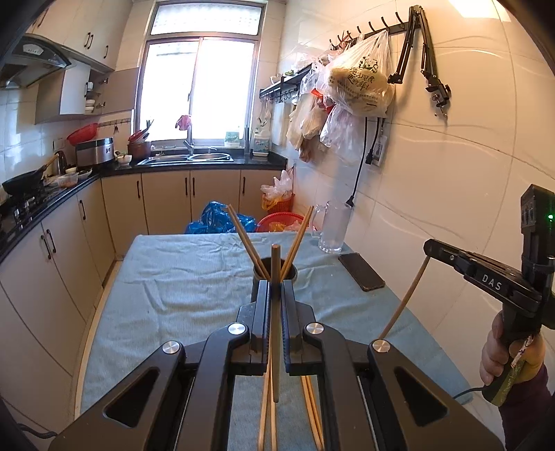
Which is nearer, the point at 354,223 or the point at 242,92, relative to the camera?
the point at 354,223

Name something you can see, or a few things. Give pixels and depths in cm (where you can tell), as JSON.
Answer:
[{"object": "black phone", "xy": [361, 271], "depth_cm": 57.5}, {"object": "dark cup", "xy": [258, 280]}, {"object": "wooden chopstick", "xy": [275, 312]}, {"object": "glass mug", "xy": [331, 227]}, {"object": "light blue cloth", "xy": [180, 278], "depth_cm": 46.8}]

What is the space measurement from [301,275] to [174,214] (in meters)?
1.260

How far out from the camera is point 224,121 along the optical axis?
1829mm

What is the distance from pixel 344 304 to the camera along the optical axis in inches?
18.16

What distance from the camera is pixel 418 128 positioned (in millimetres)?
498

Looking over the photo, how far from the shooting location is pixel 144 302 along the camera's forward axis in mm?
372

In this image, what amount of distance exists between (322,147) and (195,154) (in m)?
1.208

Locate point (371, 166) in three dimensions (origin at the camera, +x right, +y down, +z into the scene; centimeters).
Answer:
(36.6, -25.1, 73.4)

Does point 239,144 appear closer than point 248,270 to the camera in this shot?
No

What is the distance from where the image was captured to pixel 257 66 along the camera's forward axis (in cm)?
156.3

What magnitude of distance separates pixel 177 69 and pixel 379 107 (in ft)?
6.340

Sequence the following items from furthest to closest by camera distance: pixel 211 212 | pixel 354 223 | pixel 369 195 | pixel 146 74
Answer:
pixel 146 74 → pixel 211 212 → pixel 354 223 → pixel 369 195

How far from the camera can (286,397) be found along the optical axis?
0.834 feet

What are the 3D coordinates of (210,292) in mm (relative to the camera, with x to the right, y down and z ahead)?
(-146, 135, 443)

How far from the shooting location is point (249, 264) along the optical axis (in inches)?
21.97

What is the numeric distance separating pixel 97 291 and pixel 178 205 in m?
0.896

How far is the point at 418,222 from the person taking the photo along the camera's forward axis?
552mm
